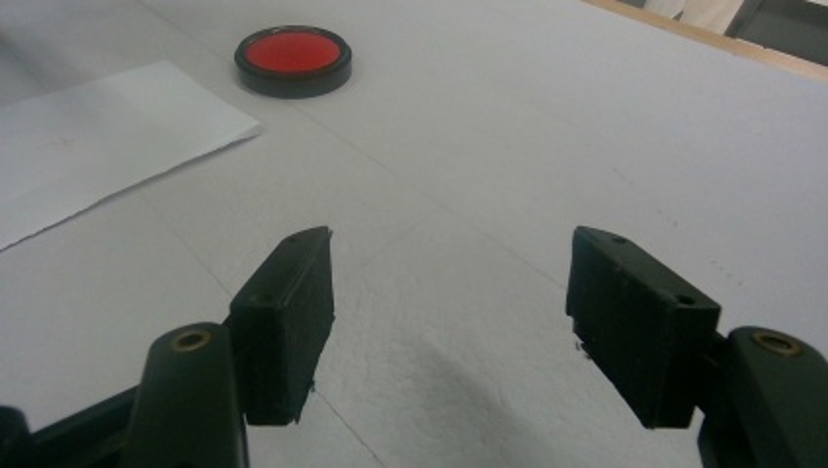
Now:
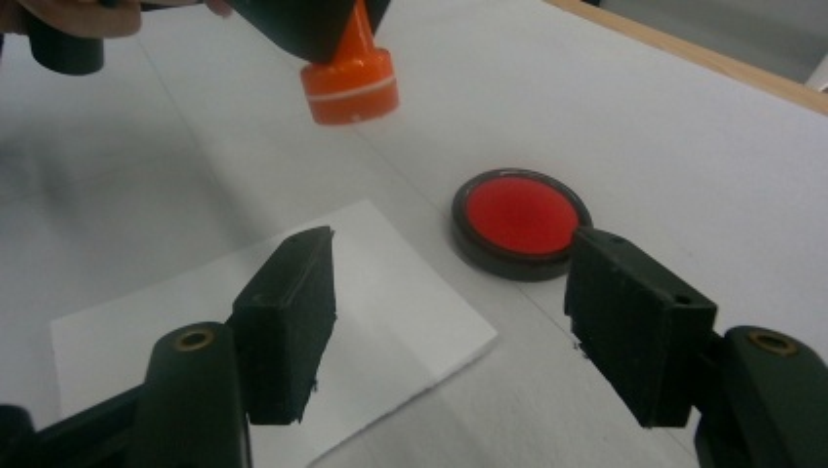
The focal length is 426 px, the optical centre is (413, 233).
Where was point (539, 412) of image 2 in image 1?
[292, 167]
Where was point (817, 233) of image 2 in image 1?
[534, 60]
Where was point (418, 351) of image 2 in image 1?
[198, 144]
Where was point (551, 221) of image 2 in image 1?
[320, 56]
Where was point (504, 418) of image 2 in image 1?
[263, 172]
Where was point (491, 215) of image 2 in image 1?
[270, 55]
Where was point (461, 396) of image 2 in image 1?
[230, 165]
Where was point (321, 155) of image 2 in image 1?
[127, 35]
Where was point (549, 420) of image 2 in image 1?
[298, 170]
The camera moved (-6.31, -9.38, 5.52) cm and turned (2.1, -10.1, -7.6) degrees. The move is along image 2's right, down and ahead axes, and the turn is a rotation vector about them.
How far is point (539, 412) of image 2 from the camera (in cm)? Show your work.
In image 1: (292, 167)
Lens distortion: small
With the camera's turn undone = (292, 167) rotated by (-2.1, 10.1, 7.6) degrees = (379, 175)
Parallax in y = 175 - 412 = -237 px
Pixels from centre = 175 - 233 = -58 px
Depth = (focal length * move down - pixels from centre * move ahead) / parallax = (426 * (-9.38) - (-58) * 5.52) / (-237) = (-3995.88 - (-320.16)) / (-237) = -3675.72 / (-237) = 15.5 cm
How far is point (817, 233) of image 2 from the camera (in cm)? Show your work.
In image 1: (534, 60)
Lens distortion: small
With the camera's turn undone = (534, 60) rotated by (-2.1, 10.1, 7.6) degrees = (641, 90)
Parallax in x = 641 - 817 = -176 px
Pixels from centre = 641 - 413 = 228 px
Depth = (focal length * move right - pixels from centre * move ahead) / parallax = (426 * (-6.31) - 228 * 5.52) / (-176) = (-2688.06 - 1258.56) / (-176) = -3946.62 / (-176) = 22.4 cm
